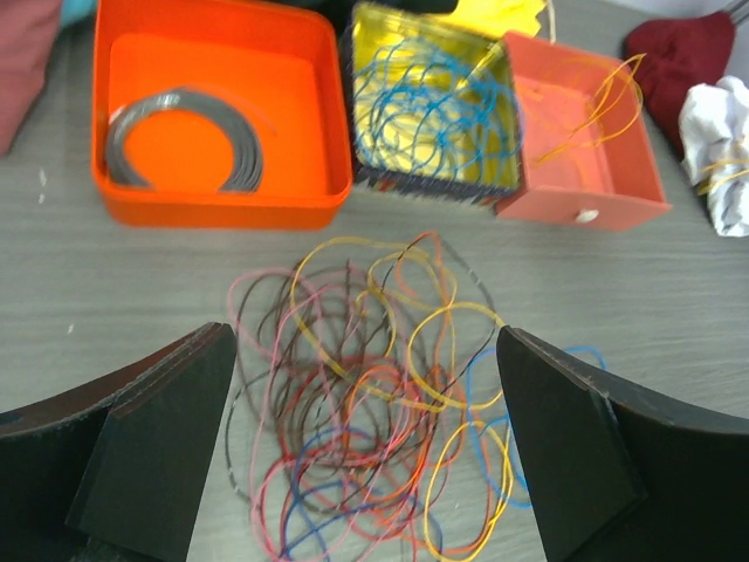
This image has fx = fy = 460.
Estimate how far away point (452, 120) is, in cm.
48.7
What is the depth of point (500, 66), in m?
0.478
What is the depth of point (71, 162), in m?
0.349
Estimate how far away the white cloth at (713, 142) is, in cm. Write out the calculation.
True size: about 17.8 cm
Edge pixels: (713, 87), (713, 227)
Apparent size = 227 - 87 = 140 px
Depth = focal length * true size / apparent size = 460 * 17.8 / 140 = 58.5 cm
